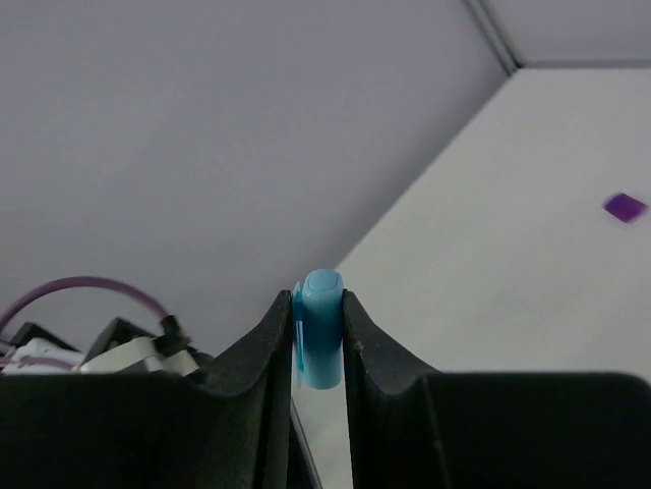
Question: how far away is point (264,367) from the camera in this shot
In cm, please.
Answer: 8.0 cm

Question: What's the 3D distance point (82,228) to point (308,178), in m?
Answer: 0.403 m

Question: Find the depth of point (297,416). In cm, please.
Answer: 61.0 cm

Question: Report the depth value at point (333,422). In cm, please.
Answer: 56.0 cm

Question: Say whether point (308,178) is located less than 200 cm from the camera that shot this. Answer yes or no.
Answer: yes

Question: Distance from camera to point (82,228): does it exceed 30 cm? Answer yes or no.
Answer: yes

